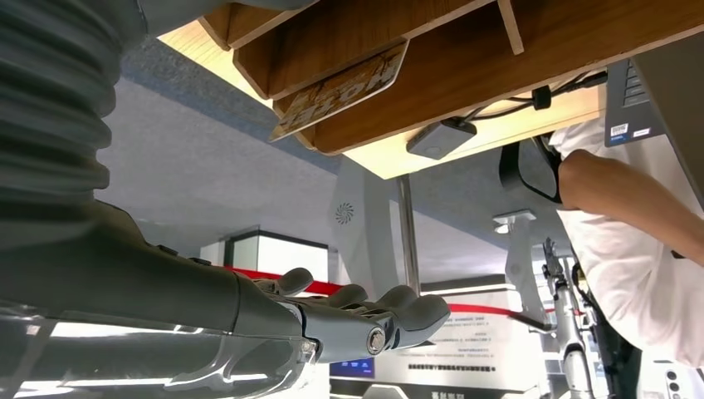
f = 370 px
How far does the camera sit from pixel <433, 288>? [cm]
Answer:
850.2 cm
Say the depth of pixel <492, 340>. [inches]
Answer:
315.1 in
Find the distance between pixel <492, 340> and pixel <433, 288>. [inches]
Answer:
64.4 in
